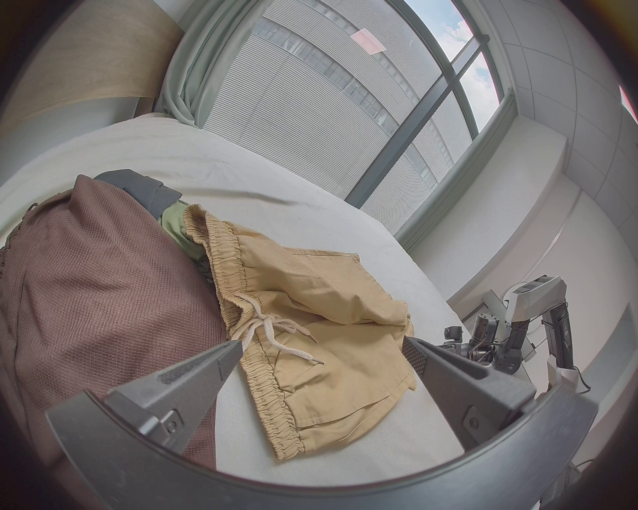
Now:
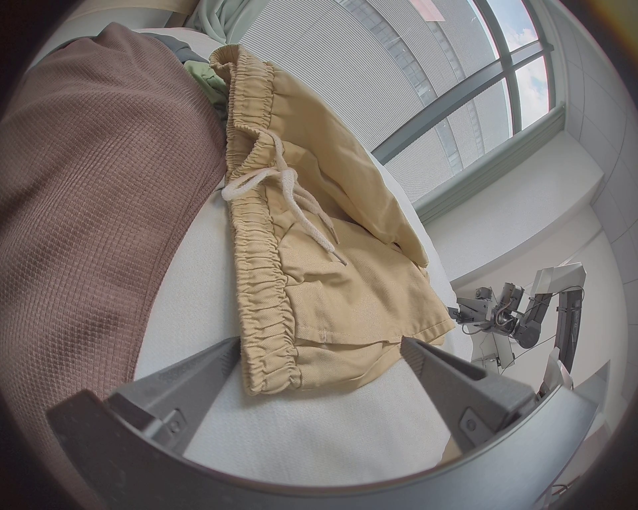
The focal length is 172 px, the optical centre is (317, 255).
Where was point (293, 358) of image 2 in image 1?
[297, 438]
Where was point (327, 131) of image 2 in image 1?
[289, 281]
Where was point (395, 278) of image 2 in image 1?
[369, 350]
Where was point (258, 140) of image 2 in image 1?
[243, 311]
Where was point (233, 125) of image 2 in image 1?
[221, 296]
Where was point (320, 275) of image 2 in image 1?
[305, 382]
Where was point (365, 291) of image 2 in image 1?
[345, 373]
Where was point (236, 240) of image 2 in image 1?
[247, 380]
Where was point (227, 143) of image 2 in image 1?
[220, 305]
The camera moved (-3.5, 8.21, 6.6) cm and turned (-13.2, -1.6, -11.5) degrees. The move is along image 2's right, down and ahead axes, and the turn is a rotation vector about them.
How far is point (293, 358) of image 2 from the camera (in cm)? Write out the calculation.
Same point in image 1: (297, 438)
Lens distortion: too large to triangulate
Depth ≈ 9.0 cm
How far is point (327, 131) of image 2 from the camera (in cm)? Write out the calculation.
Same point in image 1: (289, 281)
Lens distortion: too large to triangulate
Depth ≈ 12.4 cm
